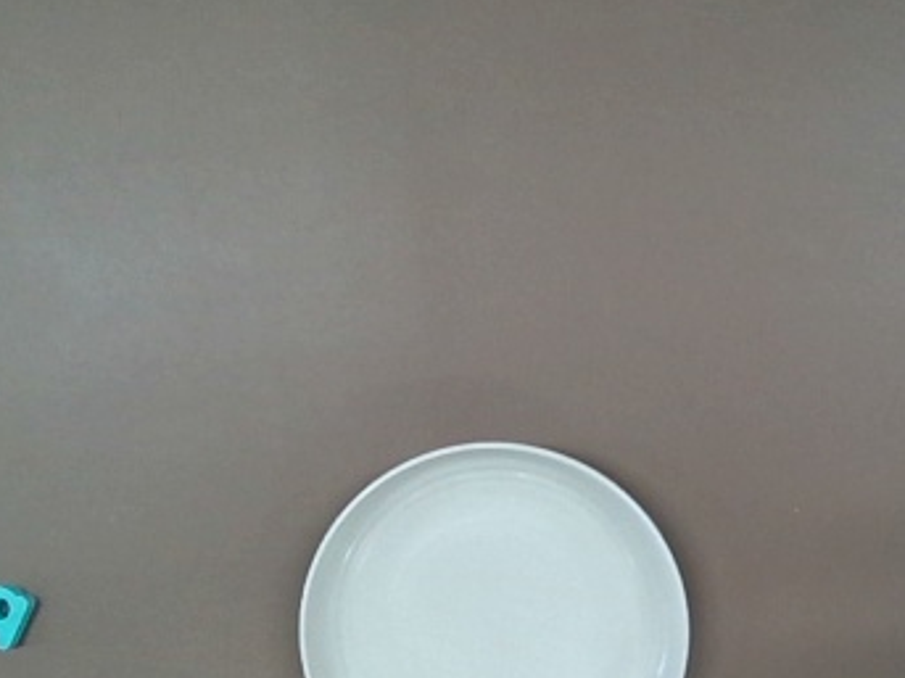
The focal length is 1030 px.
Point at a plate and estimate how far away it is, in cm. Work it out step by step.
Location: (492, 631)
Endpoints: (302, 633), (687, 633)
Size in the image = 687 - 302 = 385 px
True size ≈ 19.8 cm
Distance from the camera = focal length × true size / size in the image = 1030 × 19.8 / 385 = 53.0 cm
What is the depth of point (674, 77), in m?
0.52
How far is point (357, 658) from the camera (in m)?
0.54
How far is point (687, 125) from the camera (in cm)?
51.9
